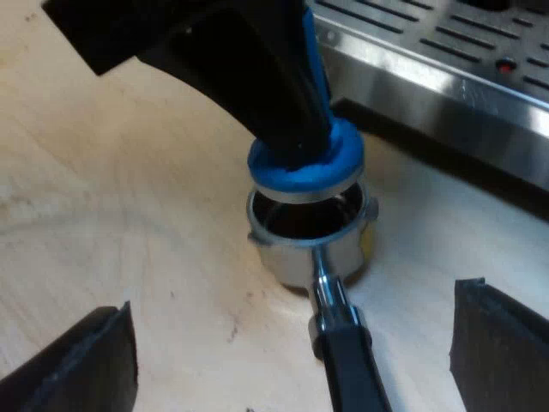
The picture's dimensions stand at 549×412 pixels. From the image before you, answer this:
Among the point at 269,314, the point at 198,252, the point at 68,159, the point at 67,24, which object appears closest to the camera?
the point at 67,24

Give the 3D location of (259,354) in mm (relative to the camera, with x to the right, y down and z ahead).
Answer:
(-11, 64, 244)

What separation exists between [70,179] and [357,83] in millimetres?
188

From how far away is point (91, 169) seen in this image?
33.8cm

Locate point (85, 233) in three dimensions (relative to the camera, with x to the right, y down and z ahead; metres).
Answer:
(-0.113, 0.010, 0.303)

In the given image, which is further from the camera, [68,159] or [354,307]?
[68,159]

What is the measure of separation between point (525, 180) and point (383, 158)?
0.084 metres

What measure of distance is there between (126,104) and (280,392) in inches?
9.61

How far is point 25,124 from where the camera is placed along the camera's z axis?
1.230 feet

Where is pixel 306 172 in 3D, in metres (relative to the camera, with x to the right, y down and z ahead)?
(0.010, -0.017, 0.210)

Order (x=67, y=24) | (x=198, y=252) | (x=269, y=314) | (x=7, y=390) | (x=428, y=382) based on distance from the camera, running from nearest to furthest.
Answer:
1. (x=7, y=390)
2. (x=67, y=24)
3. (x=428, y=382)
4. (x=269, y=314)
5. (x=198, y=252)

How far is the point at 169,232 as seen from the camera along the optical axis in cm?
29.8

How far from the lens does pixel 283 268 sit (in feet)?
0.810

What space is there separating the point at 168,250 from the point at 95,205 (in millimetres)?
62

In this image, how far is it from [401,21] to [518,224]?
0.135 metres

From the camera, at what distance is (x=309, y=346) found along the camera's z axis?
0.243 metres

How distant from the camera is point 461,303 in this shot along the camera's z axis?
100mm

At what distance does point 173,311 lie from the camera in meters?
0.263

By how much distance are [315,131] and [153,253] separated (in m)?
0.133

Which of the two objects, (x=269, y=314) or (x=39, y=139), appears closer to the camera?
(x=269, y=314)

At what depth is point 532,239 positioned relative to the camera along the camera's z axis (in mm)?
269

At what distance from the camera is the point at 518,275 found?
10.11 inches
